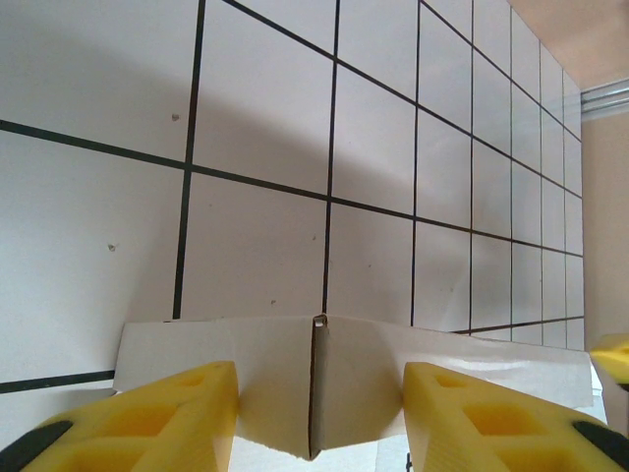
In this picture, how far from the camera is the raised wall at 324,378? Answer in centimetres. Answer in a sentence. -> Seen from the camera, the raised wall at 324,378 lies at a depth of 7.7 cm.
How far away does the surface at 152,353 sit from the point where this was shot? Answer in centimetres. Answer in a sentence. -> In this image, the depth of the surface at 152,353 is roughly 14.0 cm.
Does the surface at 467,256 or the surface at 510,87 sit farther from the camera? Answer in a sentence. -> Of the pair the surface at 467,256 and the surface at 510,87, the one farther out is the surface at 510,87.
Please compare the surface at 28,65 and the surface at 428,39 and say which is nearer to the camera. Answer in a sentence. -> For the surface at 28,65 versus the surface at 428,39, closer to the camera is the surface at 28,65.
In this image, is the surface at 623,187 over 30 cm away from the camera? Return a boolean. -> True
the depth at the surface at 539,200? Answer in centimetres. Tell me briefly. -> The surface at 539,200 is at a depth of 52.6 cm.
